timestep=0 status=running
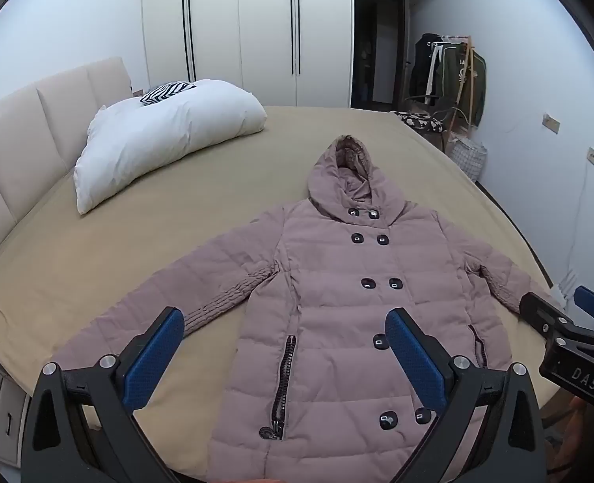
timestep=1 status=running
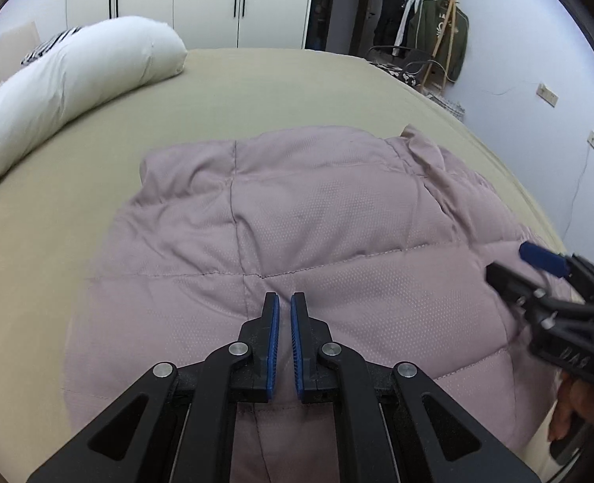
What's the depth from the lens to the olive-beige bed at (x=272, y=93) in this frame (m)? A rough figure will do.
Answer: 0.42
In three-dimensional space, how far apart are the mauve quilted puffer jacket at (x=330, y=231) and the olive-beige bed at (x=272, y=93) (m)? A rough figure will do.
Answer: 0.39
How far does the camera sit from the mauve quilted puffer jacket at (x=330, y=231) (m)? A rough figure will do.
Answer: 0.17
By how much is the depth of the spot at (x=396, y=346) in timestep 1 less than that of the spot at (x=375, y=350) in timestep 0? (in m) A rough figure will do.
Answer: 0.19
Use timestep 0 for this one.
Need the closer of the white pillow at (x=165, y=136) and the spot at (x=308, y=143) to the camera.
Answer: white pillow at (x=165, y=136)
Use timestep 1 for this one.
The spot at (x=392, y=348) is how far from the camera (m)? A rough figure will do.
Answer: 0.13
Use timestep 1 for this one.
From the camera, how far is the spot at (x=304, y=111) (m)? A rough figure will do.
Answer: 0.38
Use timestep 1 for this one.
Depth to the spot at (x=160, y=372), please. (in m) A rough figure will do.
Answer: 0.06
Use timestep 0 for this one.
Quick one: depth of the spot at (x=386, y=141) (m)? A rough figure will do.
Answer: 1.03
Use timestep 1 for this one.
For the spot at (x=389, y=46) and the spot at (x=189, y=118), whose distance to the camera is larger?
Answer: spot at (x=389, y=46)
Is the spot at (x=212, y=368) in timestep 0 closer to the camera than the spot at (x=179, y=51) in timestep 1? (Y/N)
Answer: Y
